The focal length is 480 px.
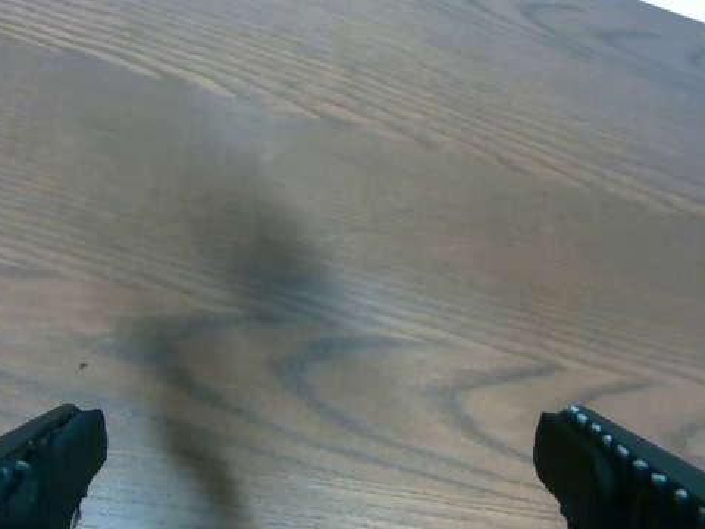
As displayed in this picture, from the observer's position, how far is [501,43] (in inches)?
20.64

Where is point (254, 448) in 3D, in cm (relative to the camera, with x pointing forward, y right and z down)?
(28.5, -5.9, 11.2)

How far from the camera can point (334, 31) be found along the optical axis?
1.498 feet

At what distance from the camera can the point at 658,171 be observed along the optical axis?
0.510 m

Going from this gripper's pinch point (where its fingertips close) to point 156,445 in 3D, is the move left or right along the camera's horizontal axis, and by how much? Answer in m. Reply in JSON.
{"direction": "left", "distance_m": 0.107}

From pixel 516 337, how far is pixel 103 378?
291 mm

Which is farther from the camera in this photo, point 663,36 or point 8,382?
point 663,36

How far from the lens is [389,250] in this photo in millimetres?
372

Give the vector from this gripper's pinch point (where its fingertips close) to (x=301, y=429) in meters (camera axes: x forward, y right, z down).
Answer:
(0.203, -0.025, 0.070)

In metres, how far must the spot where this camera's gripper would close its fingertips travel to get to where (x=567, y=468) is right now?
0.048

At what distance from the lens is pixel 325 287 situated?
13.51 inches

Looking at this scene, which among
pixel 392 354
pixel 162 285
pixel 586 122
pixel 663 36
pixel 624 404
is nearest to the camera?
pixel 162 285

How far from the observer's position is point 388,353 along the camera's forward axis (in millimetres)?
336

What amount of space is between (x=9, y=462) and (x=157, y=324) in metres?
0.240

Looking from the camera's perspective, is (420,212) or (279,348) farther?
(420,212)

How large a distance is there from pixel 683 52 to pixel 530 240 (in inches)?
16.37

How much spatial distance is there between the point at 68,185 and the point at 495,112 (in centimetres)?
38.3

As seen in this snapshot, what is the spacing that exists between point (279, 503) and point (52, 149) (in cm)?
28.4

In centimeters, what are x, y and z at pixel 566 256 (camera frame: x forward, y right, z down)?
(42.3, 18.4, -0.7)

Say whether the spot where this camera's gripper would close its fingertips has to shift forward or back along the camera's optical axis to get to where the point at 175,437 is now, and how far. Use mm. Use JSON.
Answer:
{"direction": "forward", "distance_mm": 179}

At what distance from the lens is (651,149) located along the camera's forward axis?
0.521 metres

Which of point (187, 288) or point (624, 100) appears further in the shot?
point (624, 100)

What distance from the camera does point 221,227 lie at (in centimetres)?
33.8

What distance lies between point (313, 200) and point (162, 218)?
0.113 metres

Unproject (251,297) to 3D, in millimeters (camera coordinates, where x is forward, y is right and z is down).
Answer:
(324, -69, 23)

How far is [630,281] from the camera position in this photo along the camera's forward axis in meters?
0.433

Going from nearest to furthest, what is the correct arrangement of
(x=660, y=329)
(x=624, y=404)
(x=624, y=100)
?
(x=624, y=404) < (x=660, y=329) < (x=624, y=100)
